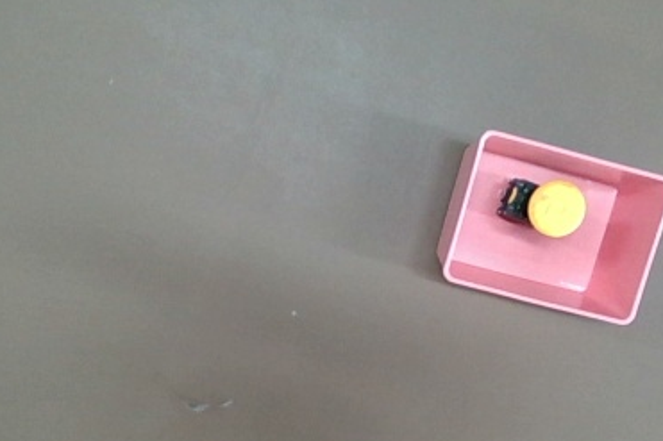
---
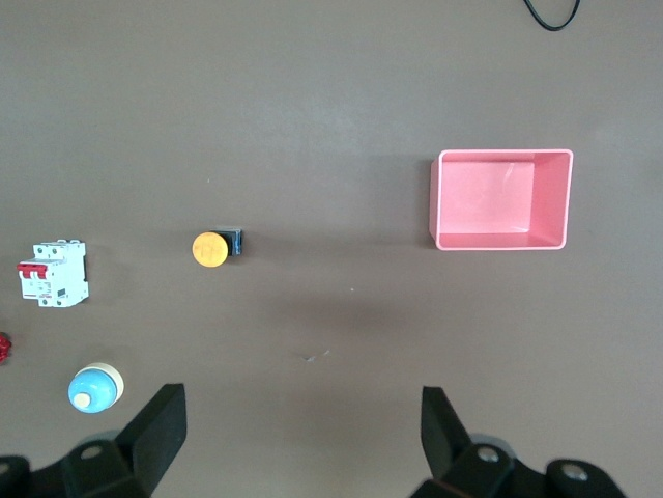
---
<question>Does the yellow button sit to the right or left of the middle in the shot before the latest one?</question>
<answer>right</answer>
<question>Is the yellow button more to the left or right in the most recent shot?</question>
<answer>left</answer>
